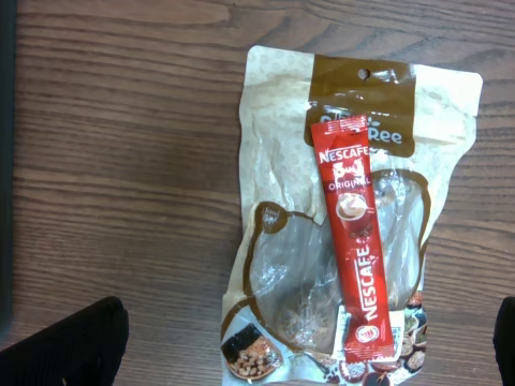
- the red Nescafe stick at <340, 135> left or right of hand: Right
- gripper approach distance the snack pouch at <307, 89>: 0.155m
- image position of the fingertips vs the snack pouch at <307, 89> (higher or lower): Lower
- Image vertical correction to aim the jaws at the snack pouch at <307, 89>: Up
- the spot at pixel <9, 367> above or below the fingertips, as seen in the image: Below
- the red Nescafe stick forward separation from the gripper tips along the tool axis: 0.129m
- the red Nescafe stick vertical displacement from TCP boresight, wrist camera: Up 0.013m
